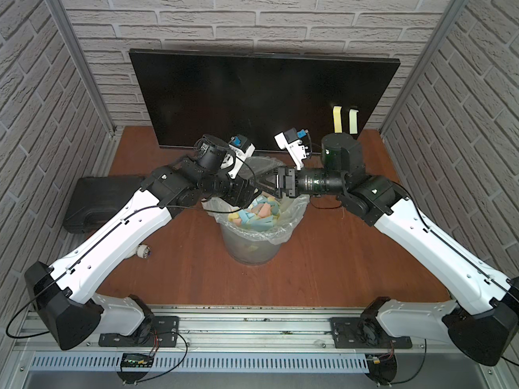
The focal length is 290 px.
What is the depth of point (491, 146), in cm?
74.3
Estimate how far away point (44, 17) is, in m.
0.825
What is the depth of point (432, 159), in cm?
97.0
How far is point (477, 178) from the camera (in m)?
0.787
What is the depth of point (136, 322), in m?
0.624
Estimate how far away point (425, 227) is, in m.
0.461
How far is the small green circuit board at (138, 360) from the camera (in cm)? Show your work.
Endpoints: (121, 360), (154, 360)
Physical size ≈ 8.8 cm
Size in the image = 154 − 121 = 33 px
Depth = focal length × physical size / size in the image = 290 × 8.8 / 33 = 77.3 cm
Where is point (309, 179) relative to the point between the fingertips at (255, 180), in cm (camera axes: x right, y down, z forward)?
10.4, -0.9, -7.4
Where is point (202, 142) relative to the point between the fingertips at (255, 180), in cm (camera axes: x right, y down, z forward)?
-10.7, -8.2, -12.5
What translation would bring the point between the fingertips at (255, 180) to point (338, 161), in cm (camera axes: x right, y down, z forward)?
14.4, -4.5, -12.5
